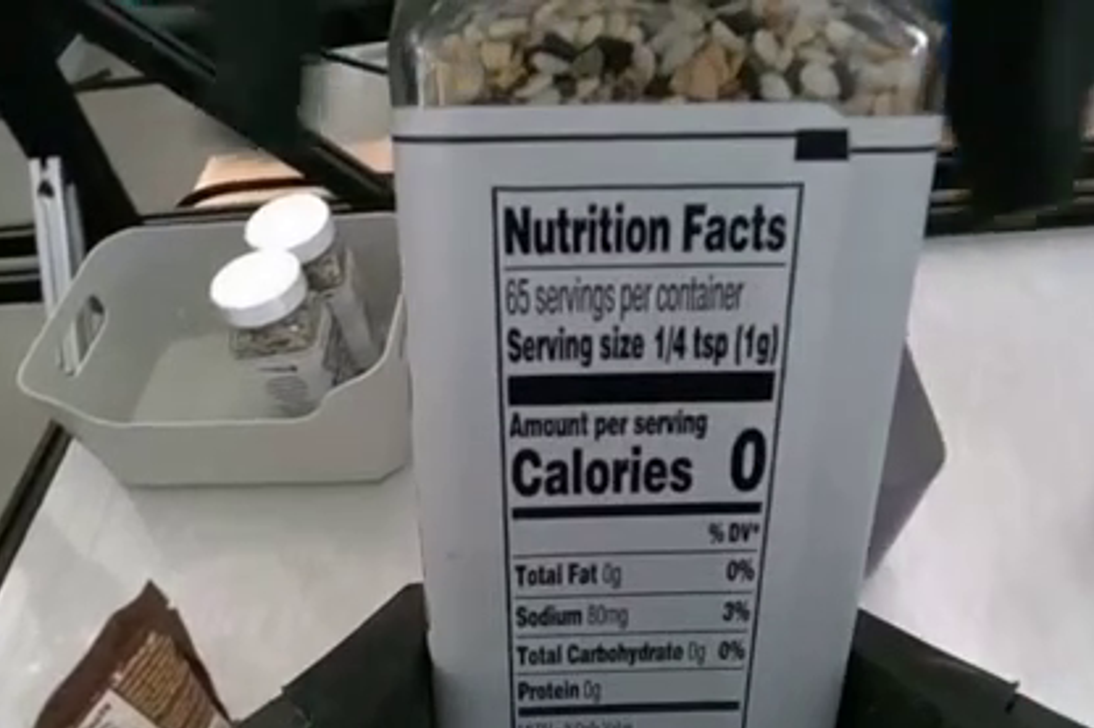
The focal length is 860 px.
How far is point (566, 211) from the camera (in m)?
0.071
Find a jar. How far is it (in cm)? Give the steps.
Location: (637, 395)
Edge pixels: (414, 425), (887, 425)
Size in pixels = 887 - 414 = 473 px
Physical size: about 4.4 cm
Depth = focal length * physical size / size in pixels = 860 * 4.4 / 473 = 8.0 cm
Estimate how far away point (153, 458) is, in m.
0.459
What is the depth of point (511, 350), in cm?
7.6
